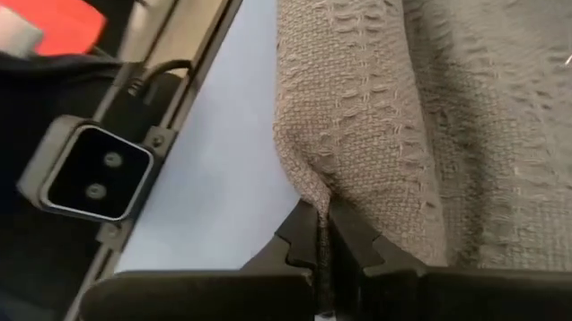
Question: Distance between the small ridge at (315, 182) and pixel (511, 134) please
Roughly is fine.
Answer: 9 centimetres

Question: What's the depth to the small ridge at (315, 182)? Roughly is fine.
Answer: 10 centimetres

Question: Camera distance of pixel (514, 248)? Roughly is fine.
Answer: 11 centimetres

